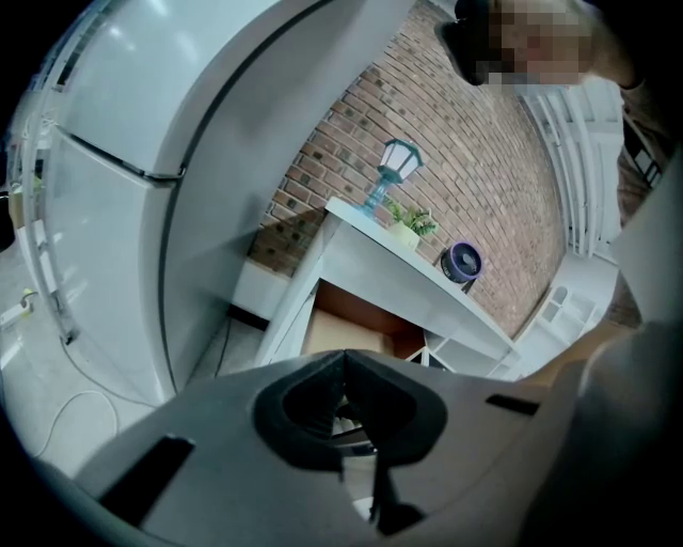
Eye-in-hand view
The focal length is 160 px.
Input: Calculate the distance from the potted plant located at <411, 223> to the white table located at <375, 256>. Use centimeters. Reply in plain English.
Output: The potted plant located at <411, 223> and the white table located at <375, 256> sit about 36.8 centimetres from each other.
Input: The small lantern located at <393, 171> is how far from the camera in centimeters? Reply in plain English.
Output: The estimated depth of the small lantern located at <393, 171> from the camera is 24.9 centimetres.
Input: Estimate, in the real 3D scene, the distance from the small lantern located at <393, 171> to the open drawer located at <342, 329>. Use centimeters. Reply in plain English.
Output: The direct distance between the small lantern located at <393, 171> and the open drawer located at <342, 329> works out to 33.5 centimetres.
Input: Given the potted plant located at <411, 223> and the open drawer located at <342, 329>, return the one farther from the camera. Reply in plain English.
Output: Measured from the camera, the farther of the potted plant located at <411, 223> and the open drawer located at <342, 329> is the potted plant.
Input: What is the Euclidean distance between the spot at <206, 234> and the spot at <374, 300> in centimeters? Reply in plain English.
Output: The distance from the spot at <206, 234> to the spot at <374, 300> is 31.4 centimetres.
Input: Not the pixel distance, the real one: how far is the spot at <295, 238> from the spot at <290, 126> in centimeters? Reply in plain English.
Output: A string stretched from the spot at <295, 238> to the spot at <290, 126> would measure 46.0 centimetres.
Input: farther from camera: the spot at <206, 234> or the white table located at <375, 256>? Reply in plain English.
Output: Of the spot at <206, 234> and the white table located at <375, 256>, the camera is farther from the spot at <206, 234>.
